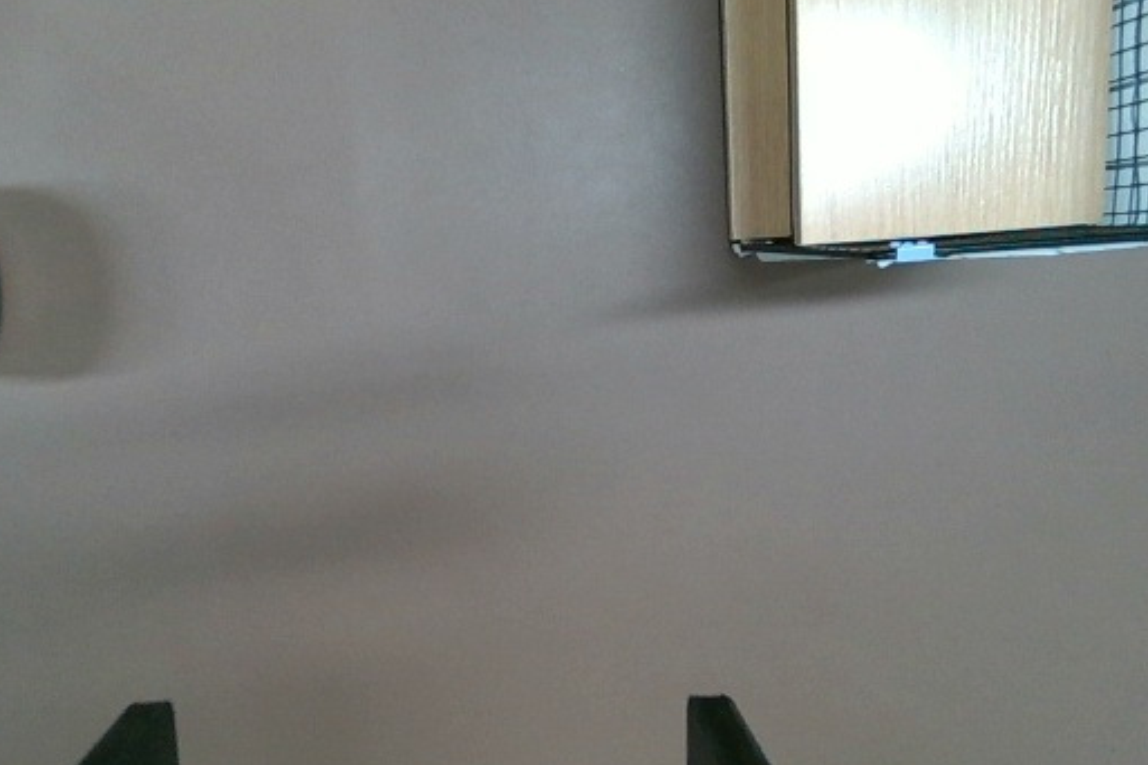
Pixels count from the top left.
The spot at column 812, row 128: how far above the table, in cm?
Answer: Roughly 15.0cm.
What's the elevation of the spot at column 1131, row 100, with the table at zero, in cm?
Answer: Roughly 13.2cm.
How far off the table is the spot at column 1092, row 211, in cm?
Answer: Roughly 14.5cm.
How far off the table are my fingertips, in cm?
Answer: Roughly 47.1cm.
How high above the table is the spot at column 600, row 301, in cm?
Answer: Roughly 0.0cm.
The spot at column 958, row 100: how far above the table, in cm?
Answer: Roughly 14.8cm.
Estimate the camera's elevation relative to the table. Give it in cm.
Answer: Roughly 61.4cm.
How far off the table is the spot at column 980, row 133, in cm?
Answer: Roughly 14.8cm.
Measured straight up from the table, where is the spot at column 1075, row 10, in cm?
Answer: Roughly 14.3cm.
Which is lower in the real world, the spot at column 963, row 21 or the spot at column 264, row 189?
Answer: The spot at column 264, row 189.
